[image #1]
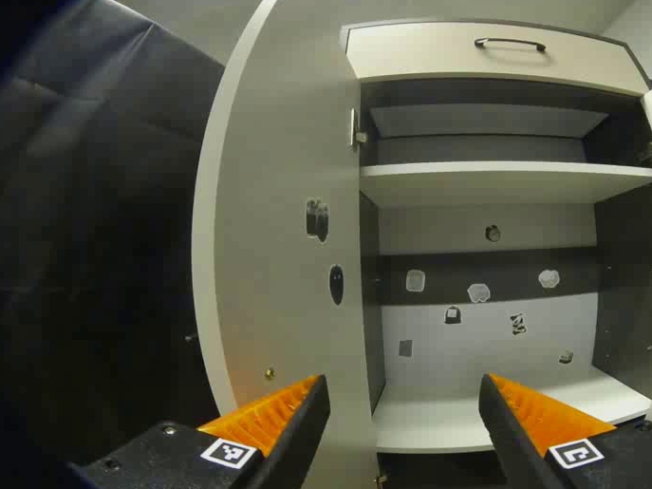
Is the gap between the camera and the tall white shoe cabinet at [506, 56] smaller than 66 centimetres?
yes
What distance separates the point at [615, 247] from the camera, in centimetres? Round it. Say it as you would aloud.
thirty-seven centimetres
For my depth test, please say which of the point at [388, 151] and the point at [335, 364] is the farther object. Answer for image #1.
the point at [388, 151]
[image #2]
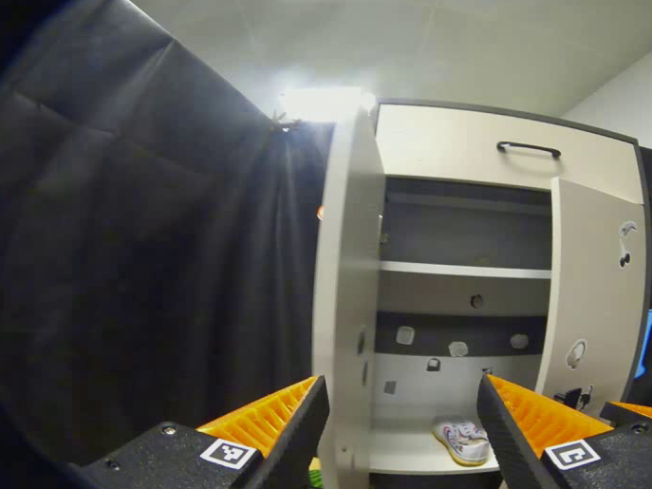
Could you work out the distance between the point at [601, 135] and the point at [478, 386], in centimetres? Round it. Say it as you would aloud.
seventy centimetres
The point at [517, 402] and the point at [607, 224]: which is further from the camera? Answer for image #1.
the point at [607, 224]
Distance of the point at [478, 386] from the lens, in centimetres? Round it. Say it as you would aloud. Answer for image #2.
sixty centimetres
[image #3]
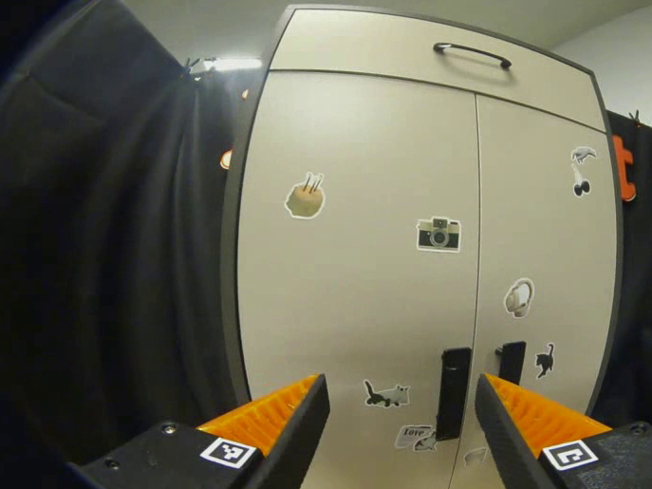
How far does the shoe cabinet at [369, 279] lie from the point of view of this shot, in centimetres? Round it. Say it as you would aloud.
twenty-nine centimetres
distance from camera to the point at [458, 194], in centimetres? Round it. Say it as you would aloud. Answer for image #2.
forty-eight centimetres
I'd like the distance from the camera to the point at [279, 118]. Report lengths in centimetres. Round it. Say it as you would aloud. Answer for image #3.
twenty-nine centimetres
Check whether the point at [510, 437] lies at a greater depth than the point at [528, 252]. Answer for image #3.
no
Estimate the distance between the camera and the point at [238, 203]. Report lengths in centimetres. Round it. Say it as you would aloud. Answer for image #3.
twenty-nine centimetres
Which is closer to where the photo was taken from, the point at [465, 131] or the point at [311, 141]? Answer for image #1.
the point at [311, 141]
